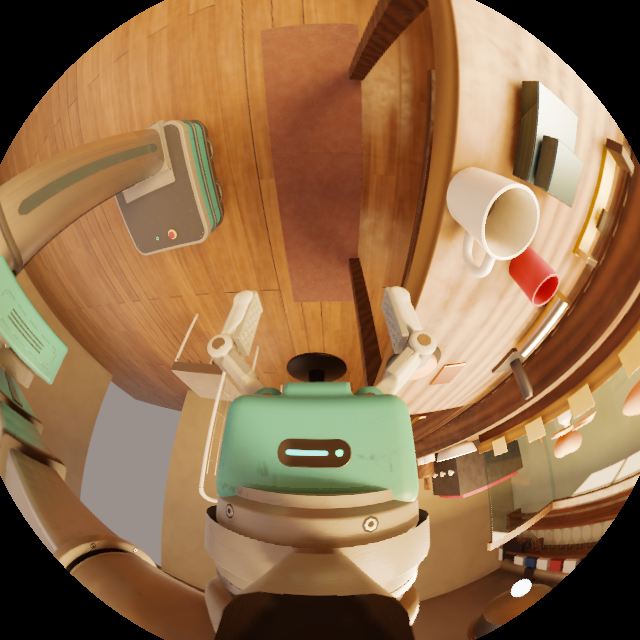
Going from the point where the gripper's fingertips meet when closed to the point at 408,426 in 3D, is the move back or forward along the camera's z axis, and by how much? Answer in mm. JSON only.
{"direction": "back", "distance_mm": 67}

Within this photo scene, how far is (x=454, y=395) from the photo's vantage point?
0.537m

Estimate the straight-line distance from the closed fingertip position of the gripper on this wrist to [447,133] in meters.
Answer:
0.204

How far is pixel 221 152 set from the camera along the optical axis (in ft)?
2.329

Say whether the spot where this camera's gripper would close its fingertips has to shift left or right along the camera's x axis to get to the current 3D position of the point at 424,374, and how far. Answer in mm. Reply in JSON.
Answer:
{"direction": "right", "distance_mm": 200}

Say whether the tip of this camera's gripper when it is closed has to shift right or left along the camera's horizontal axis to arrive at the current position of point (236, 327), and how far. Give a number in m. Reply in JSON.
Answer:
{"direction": "left", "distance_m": 0.040}

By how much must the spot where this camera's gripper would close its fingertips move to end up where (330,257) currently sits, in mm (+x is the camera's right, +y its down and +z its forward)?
(58, -335, 1038)

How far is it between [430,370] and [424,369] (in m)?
0.017

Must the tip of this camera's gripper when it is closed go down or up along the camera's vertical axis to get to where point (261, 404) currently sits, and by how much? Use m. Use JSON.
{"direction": "down", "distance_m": 0.037}

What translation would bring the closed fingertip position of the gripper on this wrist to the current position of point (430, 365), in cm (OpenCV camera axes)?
(19.8, 9.4, 22.5)

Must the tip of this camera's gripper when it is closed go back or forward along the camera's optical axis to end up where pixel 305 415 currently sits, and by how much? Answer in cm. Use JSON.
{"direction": "back", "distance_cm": 6.4}

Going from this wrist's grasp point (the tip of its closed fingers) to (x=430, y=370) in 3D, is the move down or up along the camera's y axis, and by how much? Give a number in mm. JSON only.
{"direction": "down", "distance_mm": 107}

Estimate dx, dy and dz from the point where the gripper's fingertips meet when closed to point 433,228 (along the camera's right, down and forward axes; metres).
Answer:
(0.126, -0.089, 0.081)

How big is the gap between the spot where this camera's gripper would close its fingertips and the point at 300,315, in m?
1.407

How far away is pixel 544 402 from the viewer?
1.485ft

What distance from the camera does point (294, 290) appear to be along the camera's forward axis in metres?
1.337

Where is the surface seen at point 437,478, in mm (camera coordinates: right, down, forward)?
(894, 1205, 1143)

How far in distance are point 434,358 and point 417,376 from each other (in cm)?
5.7

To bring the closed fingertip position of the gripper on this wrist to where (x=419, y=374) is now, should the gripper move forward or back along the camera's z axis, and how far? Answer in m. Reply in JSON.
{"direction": "forward", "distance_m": 0.249}

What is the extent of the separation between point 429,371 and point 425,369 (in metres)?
0.016
